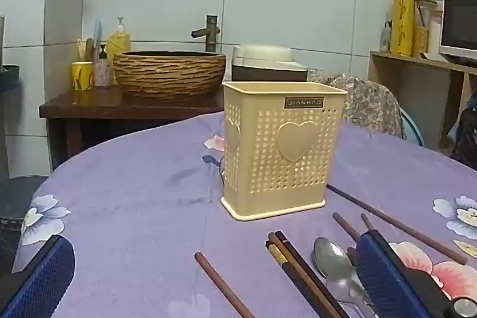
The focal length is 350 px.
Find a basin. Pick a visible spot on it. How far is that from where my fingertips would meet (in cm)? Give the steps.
Where the fingertips would meet: pixel (214, 227), depth ≈ 13.1 cm
Basin: pixel (168, 73), depth ≈ 101.5 cm
Forward = object depth − fingertip depth = 101.5 − 13.1 = 88.4 cm
Right of the fingertips ≈ -13.5 cm
Down from the fingertips ≈ -21.8 cm
Straight-line distance = √(forward² + right² + down²) = √(88.4² + (-13.5)² + (-21.8)²) = 92.0 cm
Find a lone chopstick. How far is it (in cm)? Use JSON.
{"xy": [396, 222], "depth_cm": 39.3}
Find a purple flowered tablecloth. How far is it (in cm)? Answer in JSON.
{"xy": [145, 187], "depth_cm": 47.3}
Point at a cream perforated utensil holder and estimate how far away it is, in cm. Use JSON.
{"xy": [283, 153], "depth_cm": 39.4}
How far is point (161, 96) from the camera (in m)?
1.06
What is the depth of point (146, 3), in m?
1.35
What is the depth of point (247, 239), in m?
0.37
